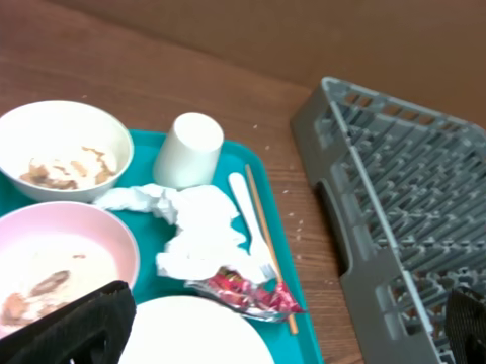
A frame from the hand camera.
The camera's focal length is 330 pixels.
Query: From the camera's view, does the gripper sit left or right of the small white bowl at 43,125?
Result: right
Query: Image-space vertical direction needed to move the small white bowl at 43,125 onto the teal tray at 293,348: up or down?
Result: down
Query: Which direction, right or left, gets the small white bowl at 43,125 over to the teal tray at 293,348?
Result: right
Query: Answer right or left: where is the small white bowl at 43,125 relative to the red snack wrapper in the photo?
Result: left
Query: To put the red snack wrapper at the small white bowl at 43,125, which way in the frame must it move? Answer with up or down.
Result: up
